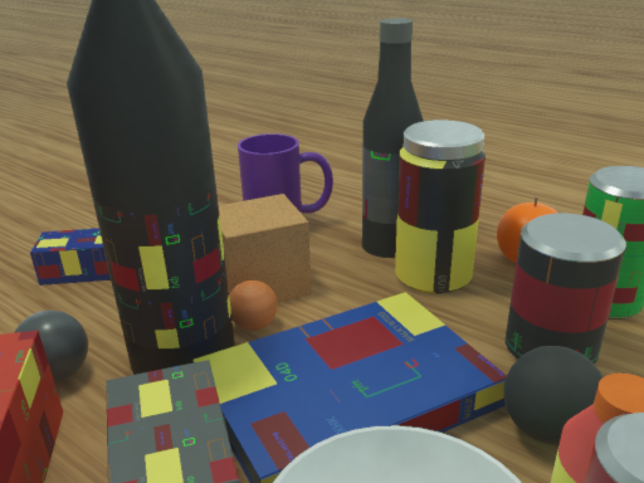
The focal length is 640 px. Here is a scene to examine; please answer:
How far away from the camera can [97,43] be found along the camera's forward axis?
396 mm

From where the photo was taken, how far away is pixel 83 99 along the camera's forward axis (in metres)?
0.40

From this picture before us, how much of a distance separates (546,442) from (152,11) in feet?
1.23

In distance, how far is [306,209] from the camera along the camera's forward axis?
2.399ft

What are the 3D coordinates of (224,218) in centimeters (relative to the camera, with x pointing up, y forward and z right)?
(2.1, 59.3, -9.0)

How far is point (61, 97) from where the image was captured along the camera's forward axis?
1294 millimetres

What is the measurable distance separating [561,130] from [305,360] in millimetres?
722

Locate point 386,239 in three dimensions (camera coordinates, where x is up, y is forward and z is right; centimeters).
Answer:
(0.1, 67.0, 6.7)

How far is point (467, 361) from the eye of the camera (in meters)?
0.48

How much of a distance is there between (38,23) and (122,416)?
208.0cm

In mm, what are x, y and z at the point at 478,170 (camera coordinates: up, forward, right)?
(61, 564, 136)

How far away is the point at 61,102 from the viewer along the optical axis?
1.26 meters

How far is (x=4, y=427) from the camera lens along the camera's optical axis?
0.36 meters

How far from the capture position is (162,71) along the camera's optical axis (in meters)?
0.40

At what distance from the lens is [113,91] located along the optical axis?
1.291 ft

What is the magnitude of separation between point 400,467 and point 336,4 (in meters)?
2.12
